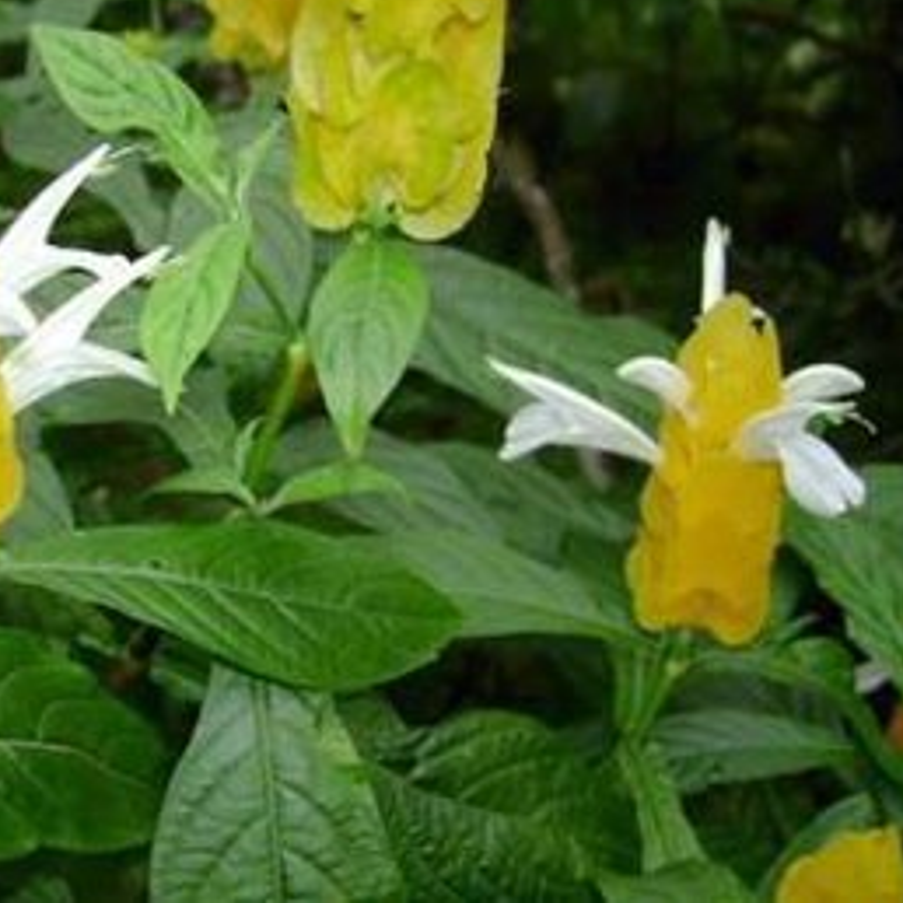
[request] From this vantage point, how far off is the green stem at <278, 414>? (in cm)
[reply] 74.8 cm
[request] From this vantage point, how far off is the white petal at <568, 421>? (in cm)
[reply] 74.9 cm
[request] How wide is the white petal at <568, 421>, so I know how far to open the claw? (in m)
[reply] 0.011 m
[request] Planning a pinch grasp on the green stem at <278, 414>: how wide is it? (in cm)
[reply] 0.4 cm
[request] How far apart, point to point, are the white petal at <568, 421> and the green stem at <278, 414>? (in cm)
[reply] 6.0 cm
